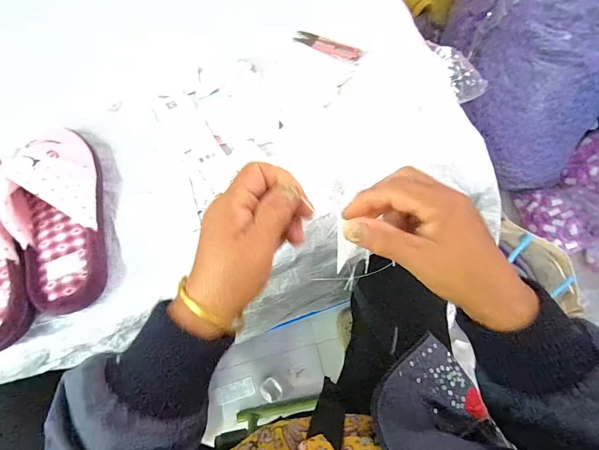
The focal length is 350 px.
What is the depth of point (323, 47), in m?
0.515
